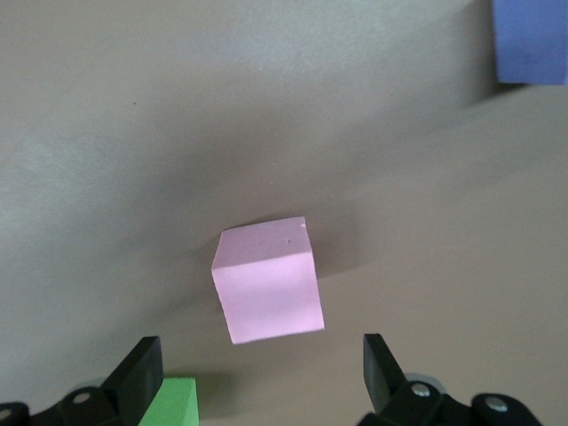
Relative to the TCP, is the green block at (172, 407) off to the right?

nope

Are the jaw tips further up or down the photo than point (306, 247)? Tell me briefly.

The jaw tips are further down in the photo.

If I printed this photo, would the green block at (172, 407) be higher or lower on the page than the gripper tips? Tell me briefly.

The green block at (172, 407) is lower in the photo.

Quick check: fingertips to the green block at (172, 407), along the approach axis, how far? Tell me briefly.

The green block at (172, 407): 119 mm.

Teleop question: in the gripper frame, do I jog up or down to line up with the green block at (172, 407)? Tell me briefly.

Shift down.

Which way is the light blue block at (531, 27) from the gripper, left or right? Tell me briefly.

Easy: right.

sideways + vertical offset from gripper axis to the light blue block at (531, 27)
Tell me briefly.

Shift 140 mm to the right and 156 mm up.

